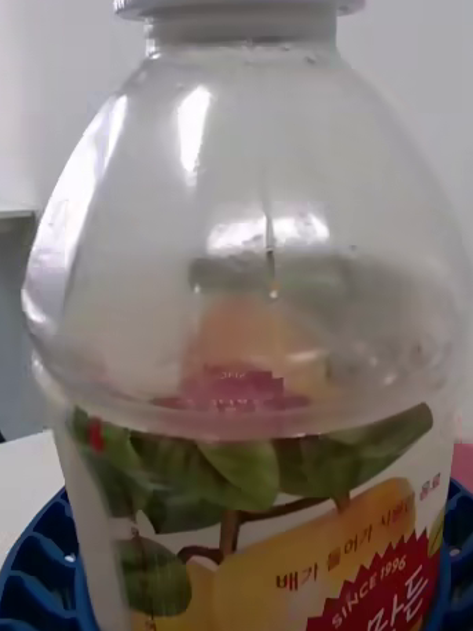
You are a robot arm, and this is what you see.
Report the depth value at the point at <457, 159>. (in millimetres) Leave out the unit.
447
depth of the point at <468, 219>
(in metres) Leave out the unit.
0.451
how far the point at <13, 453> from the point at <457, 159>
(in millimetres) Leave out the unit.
754
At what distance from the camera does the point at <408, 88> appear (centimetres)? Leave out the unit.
47.1
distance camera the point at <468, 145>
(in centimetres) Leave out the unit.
43.7
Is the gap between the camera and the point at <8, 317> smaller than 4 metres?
yes
